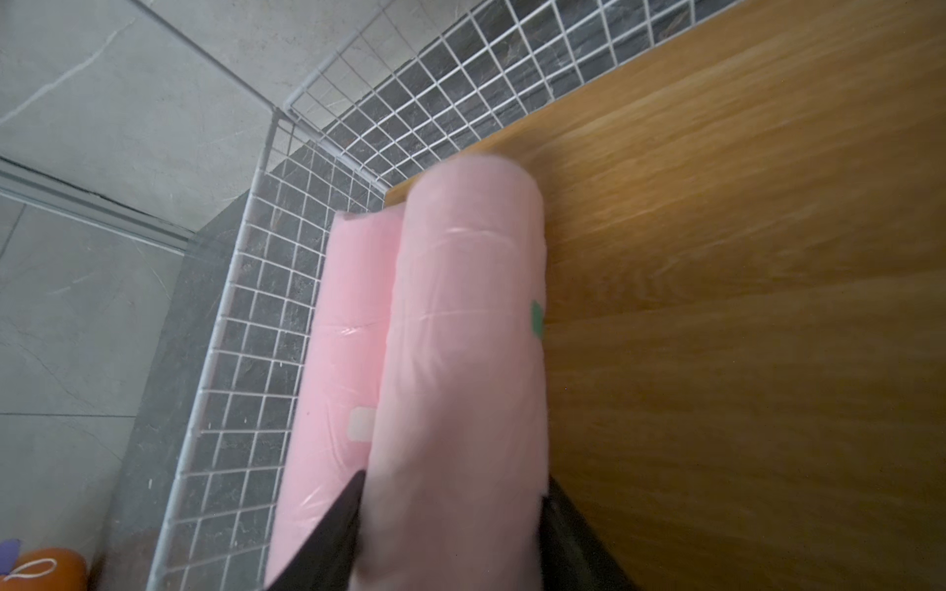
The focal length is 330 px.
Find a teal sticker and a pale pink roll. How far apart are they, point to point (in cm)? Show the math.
Teal sticker: pixel (537, 309), depth ≈ 9.6 cm
Pale pink roll: pixel (458, 464), depth ≈ 7.4 cm
Difference across the image ≈ 3.9 cm
Depth difference = 9.6 − 7.4 = 2.2 cm
Distance = √(difference across the image² + depth difference²) = √(3.9² + 2.2²) = 4.5 cm
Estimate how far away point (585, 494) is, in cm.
9.9
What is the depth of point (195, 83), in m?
0.317
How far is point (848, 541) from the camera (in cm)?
6.9
